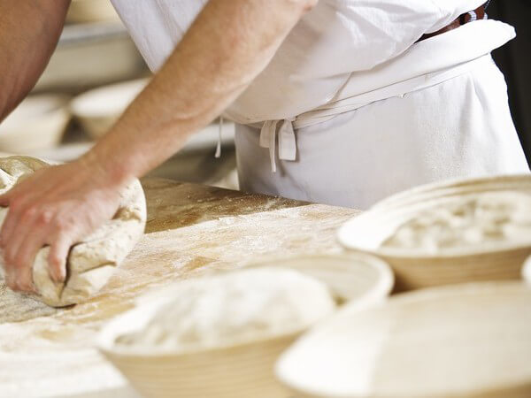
### i need the depth for the brown belt seen at <458, 22>
a) 0.84 m
b) 1.76 m
b

### The bread dough seen at <230, 309> is how far from the camera?
a) 1.11 m
b) 1.66 m
c) 3.74 m
d) 2.49 m
a

### how big is the bread dough seen at <230, 309> lengthwise
a) 0.34 m
b) 0.60 m
c) 0.20 m
d) 0.11 m
c

### Compute the norm of the vector from the brown belt seen at <458, 22> to the bread dough seen at <230, 309>.
a) 0.82 m
b) 0.47 m
a

